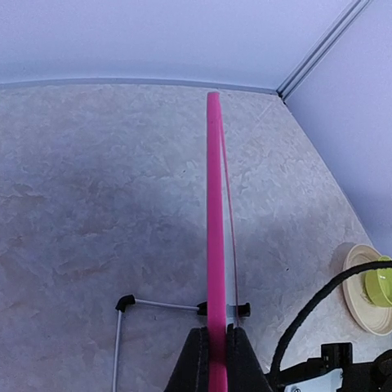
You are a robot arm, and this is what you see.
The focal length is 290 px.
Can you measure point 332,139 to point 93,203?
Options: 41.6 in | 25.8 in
25.8 in
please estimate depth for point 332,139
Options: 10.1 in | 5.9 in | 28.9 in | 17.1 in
28.9 in
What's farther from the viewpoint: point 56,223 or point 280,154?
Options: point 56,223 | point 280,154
point 280,154
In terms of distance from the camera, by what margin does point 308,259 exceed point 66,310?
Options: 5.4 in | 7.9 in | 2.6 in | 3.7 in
7.9 in
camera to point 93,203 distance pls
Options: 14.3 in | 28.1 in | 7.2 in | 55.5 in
14.3 in
